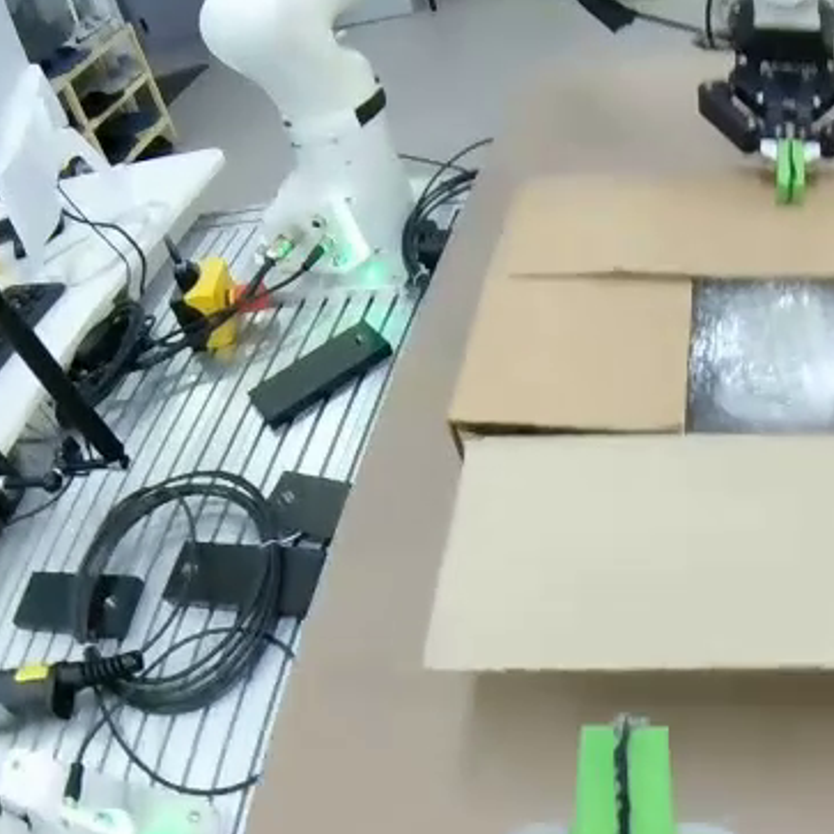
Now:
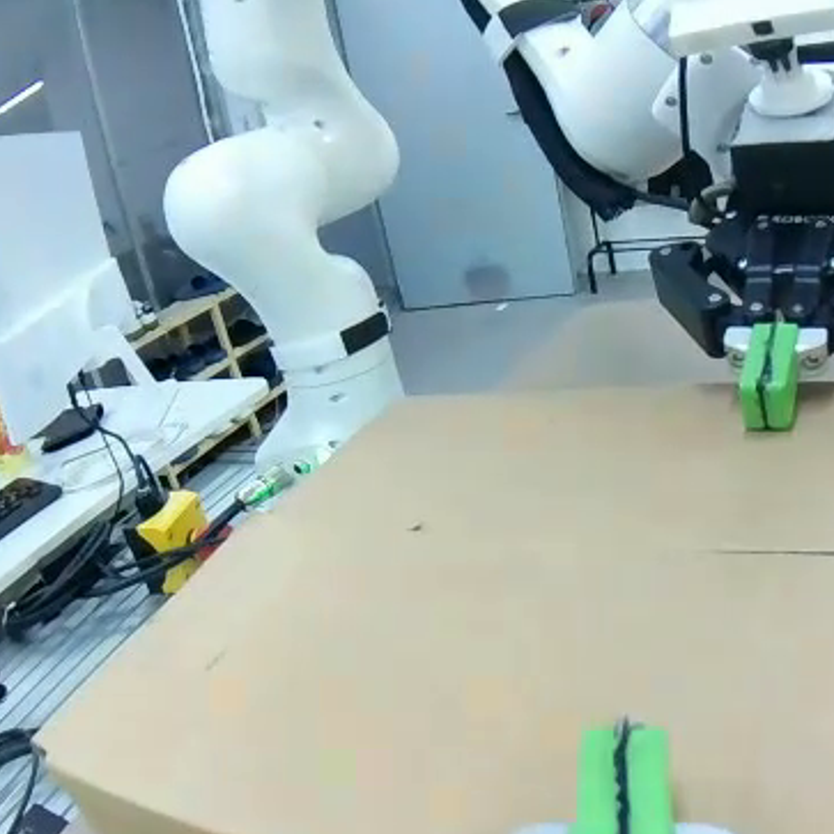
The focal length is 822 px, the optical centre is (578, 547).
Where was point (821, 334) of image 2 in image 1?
[816, 146]
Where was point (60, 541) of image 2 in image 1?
[87, 331]
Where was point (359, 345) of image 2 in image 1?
[368, 117]
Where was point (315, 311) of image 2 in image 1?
[332, 94]
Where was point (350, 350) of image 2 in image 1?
[362, 122]
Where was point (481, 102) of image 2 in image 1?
out of view
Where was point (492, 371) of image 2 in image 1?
hidden
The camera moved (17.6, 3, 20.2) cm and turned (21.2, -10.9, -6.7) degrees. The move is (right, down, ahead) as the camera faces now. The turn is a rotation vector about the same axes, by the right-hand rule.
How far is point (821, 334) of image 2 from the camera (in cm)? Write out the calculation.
Same point in image 1: (816, 146)
Lens distortion: too large to triangulate
Estimated depth ≈ 29.6 cm
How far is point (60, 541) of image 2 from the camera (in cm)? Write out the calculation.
Same point in image 1: (87, 331)
Lens distortion: too large to triangulate
Estimated depth ≈ 79.2 cm
